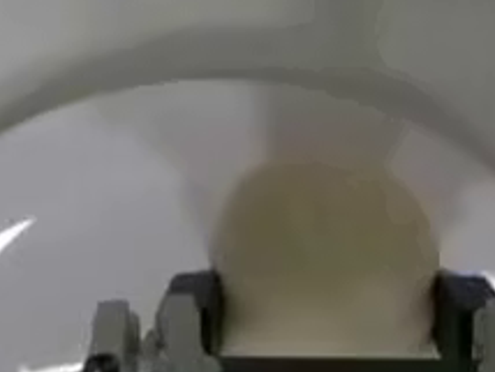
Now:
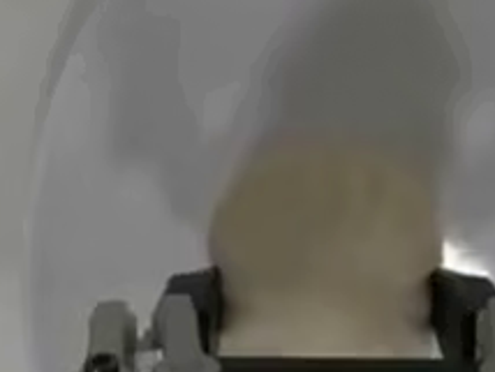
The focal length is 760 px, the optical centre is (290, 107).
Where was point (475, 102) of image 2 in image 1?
hidden
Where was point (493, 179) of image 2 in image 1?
out of view
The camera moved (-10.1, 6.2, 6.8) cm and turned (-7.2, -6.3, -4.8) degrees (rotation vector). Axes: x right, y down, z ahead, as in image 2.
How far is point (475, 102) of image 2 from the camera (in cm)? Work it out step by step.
Match in image 1: hidden, so can't triangulate
Depth ≈ 24.6 cm
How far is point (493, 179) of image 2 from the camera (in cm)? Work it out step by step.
Match in image 1: out of view, so can't triangulate
Depth ≈ 24.7 cm
